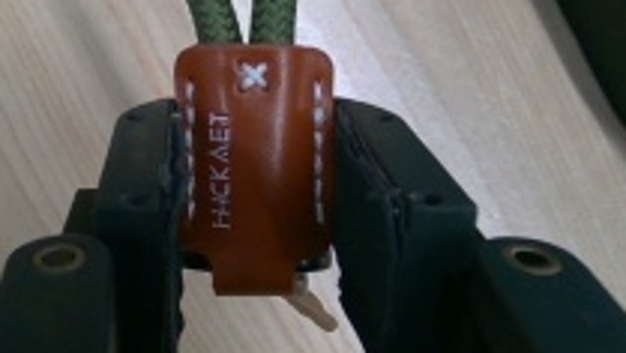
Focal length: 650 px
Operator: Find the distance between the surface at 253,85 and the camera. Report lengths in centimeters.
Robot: Depth: 8.1 cm.
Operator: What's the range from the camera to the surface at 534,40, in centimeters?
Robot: I'd estimate 21.4 cm.
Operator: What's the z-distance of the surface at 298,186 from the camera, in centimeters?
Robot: 8.5 cm from the camera.
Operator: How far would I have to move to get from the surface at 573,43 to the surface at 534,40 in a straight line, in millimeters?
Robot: Somewhere around 13 mm.
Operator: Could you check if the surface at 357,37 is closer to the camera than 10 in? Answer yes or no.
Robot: Yes.
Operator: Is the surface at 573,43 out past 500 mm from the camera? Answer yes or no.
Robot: No.
